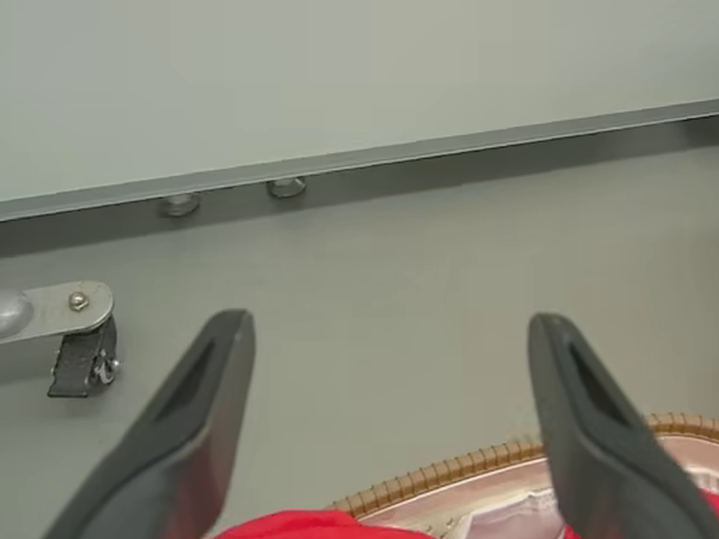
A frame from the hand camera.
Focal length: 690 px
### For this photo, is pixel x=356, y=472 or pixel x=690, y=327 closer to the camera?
pixel x=356, y=472

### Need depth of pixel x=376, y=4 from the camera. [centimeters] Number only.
51.9

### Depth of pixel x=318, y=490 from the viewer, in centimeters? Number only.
48.2

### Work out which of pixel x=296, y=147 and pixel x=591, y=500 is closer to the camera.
pixel x=591, y=500

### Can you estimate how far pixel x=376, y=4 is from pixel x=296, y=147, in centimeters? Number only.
13.6

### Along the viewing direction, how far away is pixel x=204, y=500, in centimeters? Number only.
8.4

